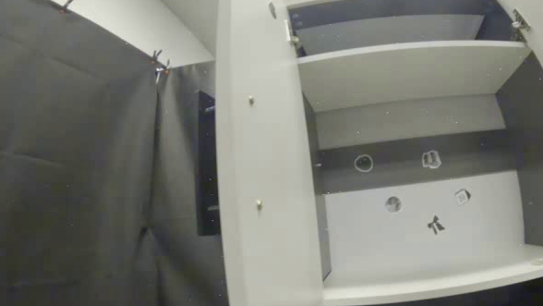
1. Which of the two, the spot at pixel (81, 55) or the spot at pixel (274, 229), is further from the camera?
[A] the spot at pixel (274, 229)
[B] the spot at pixel (81, 55)
[B]
2. which one closer to camera, the spot at pixel (363, 3) or the spot at pixel (199, 70)?
[A] the spot at pixel (199, 70)
[B] the spot at pixel (363, 3)
[B]
3. i need the depth for the spot at pixel (253, 80)
[A] 7.6 centimetres
[B] 4.0 centimetres
[C] 14.5 centimetres
[D] 27.5 centimetres
[D]
4. How far is the spot at pixel (253, 80) to the spot at pixel (108, 120)?
[A] 316.1 centimetres
[B] 169.6 centimetres
[C] 589.2 centimetres
[D] 91.0 centimetres
[D]
5. Tell me: the spot at pixel (108, 120) or the spot at pixel (141, 122), which is nearer the camera?
[A] the spot at pixel (141, 122)
[B] the spot at pixel (108, 120)
[B]
